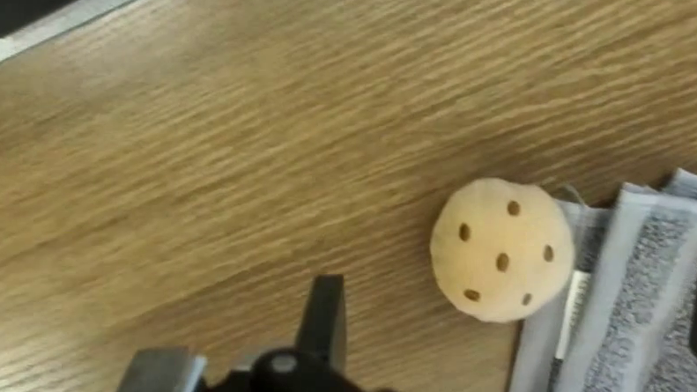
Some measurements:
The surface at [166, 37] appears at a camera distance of 9.6 inches.
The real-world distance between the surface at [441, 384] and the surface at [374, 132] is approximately 4.4 inches.
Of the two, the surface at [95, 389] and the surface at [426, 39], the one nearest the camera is the surface at [426, 39].
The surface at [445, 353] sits 10.5 inches from the camera.
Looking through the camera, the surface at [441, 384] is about 10.6 inches away.
